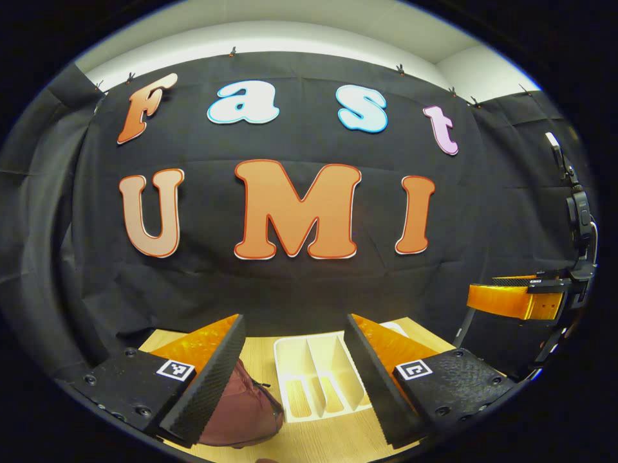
> Now determine: point <294, 138> or point <423, 295>, which is farther from the camera?
point <423, 295>
> How long would a straight line from point <317, 80> to point <412, 231> be in m? Digits only.
0.591
> Which is the more distant of point <387, 222> and point <225, 118>?
point <387, 222>
